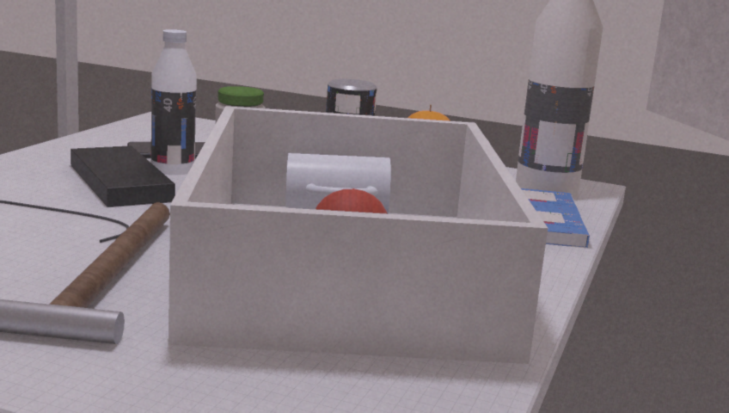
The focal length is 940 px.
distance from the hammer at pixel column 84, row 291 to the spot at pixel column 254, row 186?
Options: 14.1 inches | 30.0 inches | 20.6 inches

14.1 inches

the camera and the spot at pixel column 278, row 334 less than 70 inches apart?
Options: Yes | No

Yes

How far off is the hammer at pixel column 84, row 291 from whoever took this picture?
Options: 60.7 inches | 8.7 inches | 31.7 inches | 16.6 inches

31.7 inches

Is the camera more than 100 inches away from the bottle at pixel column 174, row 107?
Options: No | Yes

No

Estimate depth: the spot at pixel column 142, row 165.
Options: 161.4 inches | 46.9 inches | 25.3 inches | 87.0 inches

46.9 inches

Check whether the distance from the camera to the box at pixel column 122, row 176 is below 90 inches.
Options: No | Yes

Yes

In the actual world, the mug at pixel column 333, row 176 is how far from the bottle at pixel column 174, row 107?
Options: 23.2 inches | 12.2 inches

12.2 inches

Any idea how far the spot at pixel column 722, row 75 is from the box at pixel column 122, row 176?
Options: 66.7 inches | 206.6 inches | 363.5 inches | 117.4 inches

206.6 inches

